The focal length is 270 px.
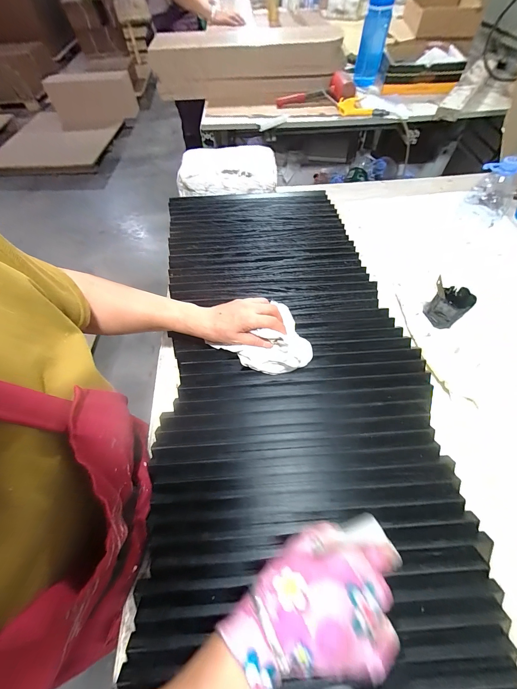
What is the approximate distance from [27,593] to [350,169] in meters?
1.868

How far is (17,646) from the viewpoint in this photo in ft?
0.500

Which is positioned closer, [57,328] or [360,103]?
[57,328]

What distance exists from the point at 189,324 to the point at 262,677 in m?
0.366

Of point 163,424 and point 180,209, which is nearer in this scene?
point 163,424

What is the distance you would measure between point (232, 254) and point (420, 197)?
564 mm

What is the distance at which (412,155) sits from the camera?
1.574 m

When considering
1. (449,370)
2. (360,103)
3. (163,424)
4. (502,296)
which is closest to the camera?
(163,424)

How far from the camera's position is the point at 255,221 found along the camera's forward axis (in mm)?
631

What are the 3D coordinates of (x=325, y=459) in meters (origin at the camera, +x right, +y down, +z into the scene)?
(0.092, 0.156, 0.362)

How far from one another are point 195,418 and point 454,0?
6.480 feet

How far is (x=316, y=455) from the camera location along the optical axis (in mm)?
367

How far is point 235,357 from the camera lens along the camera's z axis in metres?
0.438

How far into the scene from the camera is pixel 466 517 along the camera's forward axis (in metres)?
0.326

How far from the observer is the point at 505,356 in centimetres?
47.8

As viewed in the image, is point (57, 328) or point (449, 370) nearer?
point (57, 328)

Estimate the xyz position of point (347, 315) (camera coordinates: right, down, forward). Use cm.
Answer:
(16.1, -5.2, 48.2)

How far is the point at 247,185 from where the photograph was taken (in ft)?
2.235

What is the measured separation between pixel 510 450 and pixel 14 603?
1.891ft

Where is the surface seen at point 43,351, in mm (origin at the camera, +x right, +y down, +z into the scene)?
(-166, 5, 205)

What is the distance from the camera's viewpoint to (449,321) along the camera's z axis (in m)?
0.491

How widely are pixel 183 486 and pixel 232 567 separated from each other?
106 millimetres

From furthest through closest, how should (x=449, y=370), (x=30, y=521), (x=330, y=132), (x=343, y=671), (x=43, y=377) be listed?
(x=330, y=132)
(x=449, y=370)
(x=343, y=671)
(x=43, y=377)
(x=30, y=521)
